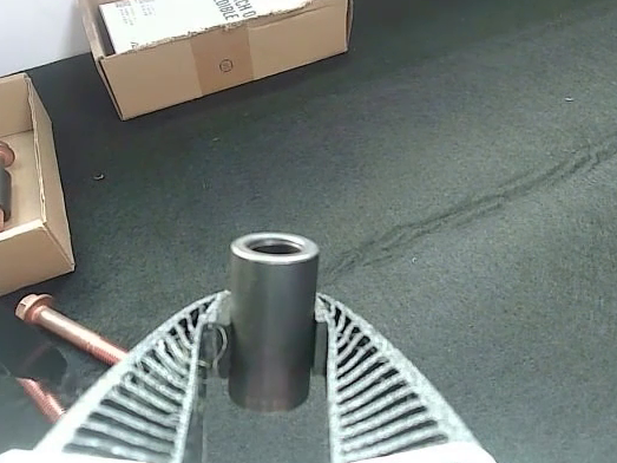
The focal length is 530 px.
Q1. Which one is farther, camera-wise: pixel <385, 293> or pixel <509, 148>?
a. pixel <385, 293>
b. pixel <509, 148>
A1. b

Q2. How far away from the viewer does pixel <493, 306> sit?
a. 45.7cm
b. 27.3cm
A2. b

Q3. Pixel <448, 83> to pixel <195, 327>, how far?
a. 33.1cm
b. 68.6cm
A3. a

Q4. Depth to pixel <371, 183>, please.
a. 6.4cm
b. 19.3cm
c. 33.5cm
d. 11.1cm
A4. c

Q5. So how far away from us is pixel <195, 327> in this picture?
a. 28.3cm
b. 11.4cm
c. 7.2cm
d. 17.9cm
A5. b

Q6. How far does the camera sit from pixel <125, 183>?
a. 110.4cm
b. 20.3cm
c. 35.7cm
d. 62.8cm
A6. c

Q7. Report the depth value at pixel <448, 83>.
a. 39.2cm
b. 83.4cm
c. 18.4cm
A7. a

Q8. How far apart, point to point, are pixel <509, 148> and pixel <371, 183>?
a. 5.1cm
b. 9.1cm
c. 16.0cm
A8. b

